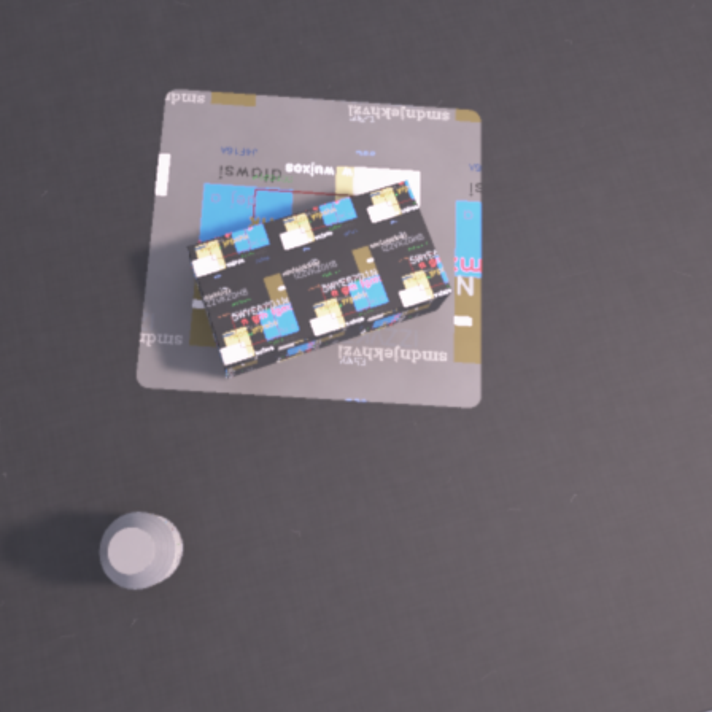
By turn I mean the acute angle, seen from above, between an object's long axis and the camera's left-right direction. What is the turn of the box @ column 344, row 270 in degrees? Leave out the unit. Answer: 20
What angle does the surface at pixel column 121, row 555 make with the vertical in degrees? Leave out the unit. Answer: 90
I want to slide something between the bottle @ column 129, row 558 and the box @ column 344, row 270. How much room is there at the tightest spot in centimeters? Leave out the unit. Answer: 12.1
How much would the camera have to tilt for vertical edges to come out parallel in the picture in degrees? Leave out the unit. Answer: 77
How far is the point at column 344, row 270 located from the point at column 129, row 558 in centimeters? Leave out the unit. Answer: 26.8
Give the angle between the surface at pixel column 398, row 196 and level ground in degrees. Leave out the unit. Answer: 0
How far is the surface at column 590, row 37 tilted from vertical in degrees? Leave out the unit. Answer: 90
